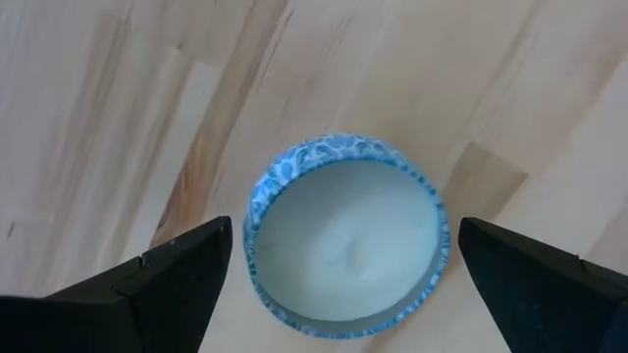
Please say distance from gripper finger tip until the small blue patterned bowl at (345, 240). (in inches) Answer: Approximately 0.2 in
